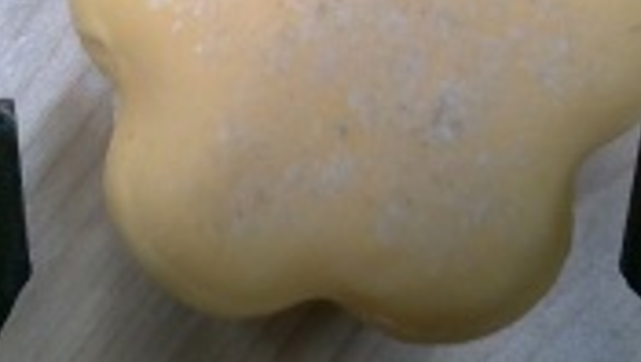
| depth at the orange flower-shaped soap at (375, 34) (centimeters) | 7.3 |
| the orange flower-shaped soap at (375, 34) ↔ the spot at pixel (397, 78) distance (centimeters) | 0.5 |
| line length the spot at pixel (225, 111) to the spot at pixel (503, 12) (centimeters) | 2.7 |
| the spot at pixel (75, 45) distance to camera (centimeters) | 10.6 |
